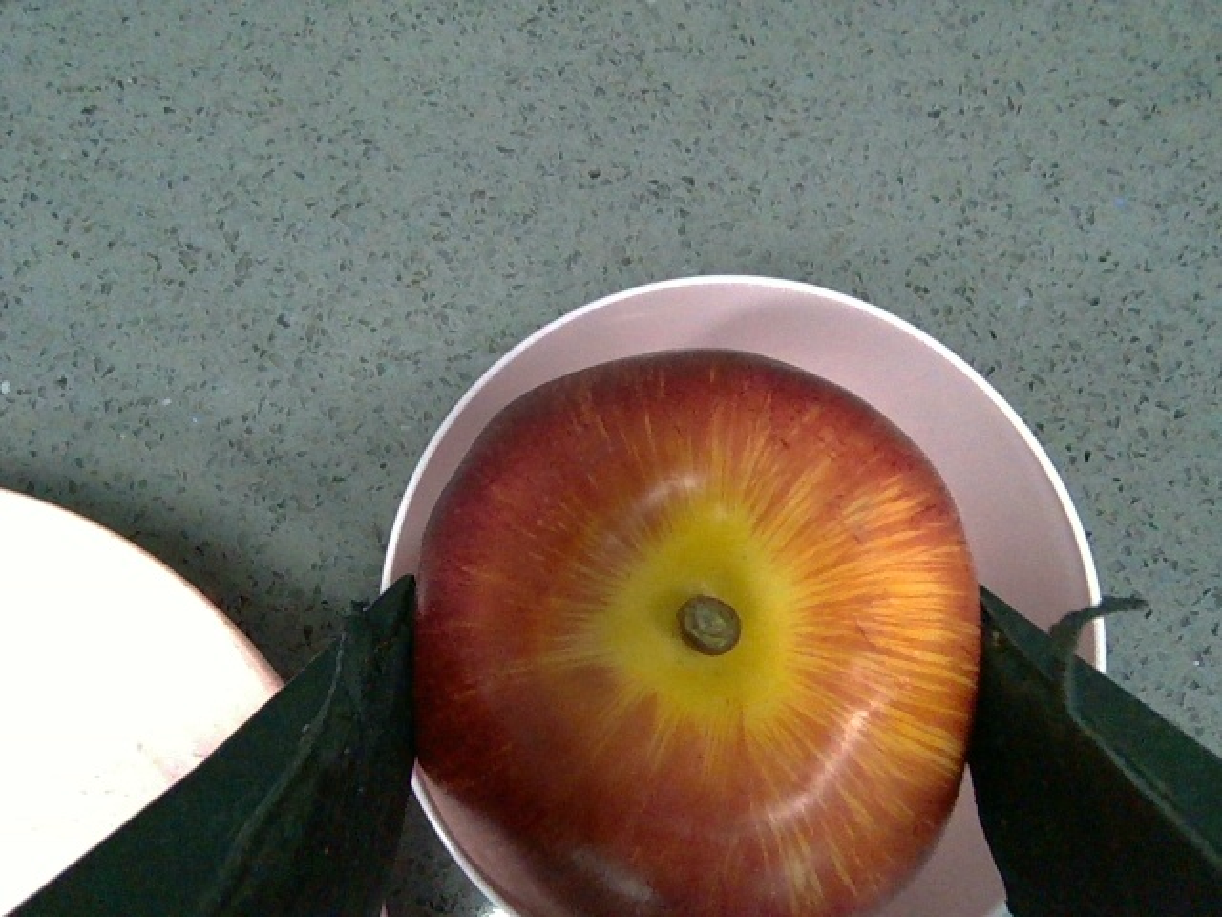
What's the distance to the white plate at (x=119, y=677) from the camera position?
Approximately 15.1 centimeters
